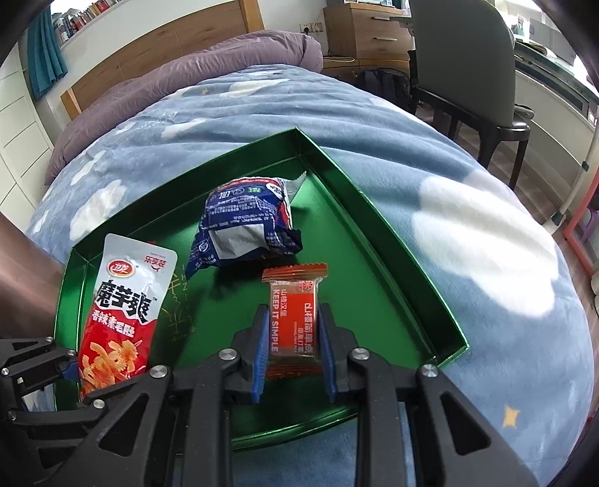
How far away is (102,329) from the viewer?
10.2cm

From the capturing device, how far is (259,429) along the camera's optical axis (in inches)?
3.80

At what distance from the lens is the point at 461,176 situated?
0.169 metres

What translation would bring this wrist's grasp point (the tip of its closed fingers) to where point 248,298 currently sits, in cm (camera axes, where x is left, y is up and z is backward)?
(3.0, 0.6, -1.6)

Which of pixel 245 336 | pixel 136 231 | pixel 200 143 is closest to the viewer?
pixel 245 336

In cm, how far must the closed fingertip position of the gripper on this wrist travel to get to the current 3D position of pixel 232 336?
4.2

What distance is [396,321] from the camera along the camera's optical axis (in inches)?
4.63

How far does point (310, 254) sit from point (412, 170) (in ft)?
0.399

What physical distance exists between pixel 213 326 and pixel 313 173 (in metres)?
0.148

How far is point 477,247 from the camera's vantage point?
0.408 ft

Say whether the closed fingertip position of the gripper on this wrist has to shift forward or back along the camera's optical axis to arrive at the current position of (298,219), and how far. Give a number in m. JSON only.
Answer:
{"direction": "forward", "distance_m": 0.045}

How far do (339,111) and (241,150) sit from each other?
0.547 ft

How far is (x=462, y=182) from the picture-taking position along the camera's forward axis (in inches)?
6.47

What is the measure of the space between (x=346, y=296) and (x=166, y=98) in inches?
39.55

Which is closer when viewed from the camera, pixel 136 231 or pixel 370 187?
pixel 370 187

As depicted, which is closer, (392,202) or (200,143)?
(392,202)

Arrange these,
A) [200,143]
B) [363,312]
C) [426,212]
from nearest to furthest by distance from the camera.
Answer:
[363,312], [426,212], [200,143]

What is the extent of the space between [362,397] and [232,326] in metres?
0.096

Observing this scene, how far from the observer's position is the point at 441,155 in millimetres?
185

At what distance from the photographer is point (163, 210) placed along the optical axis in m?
0.208

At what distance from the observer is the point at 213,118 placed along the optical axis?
0.351 metres

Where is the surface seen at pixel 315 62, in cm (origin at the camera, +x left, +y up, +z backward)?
(-10.4, 87.9, -80.7)

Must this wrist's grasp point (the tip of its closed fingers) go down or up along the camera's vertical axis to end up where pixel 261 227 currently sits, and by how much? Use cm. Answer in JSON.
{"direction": "up", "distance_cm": 4.9}

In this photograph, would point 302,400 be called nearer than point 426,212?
Yes

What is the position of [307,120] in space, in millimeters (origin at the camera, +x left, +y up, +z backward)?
(-19, 162, -252)

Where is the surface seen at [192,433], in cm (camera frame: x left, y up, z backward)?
(2.6, -4.7, -4.1)

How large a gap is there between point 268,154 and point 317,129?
7.4 centimetres
